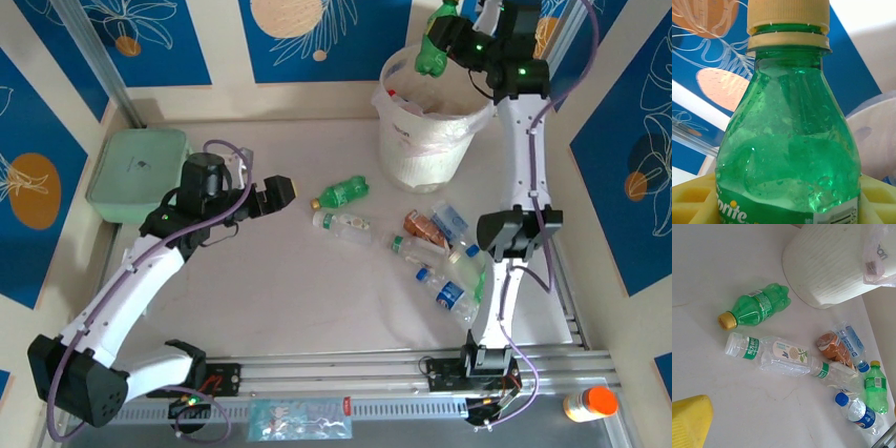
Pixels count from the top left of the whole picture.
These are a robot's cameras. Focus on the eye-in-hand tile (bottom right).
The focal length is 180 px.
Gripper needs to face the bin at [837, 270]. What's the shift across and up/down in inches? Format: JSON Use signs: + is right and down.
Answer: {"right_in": 3.0, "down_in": -1.1}
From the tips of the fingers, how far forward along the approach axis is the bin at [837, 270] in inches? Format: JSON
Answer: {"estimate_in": 13.4}
